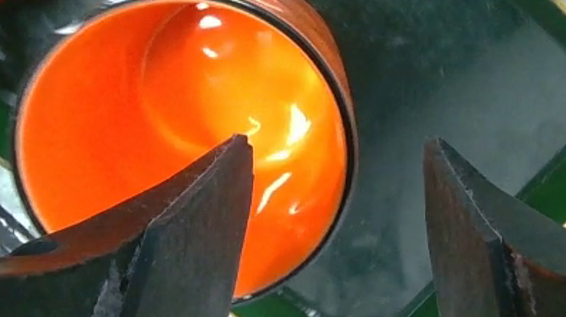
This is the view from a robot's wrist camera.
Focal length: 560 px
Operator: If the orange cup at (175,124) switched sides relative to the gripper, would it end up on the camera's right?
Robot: yes
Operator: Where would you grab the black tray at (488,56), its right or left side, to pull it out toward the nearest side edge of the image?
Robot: right
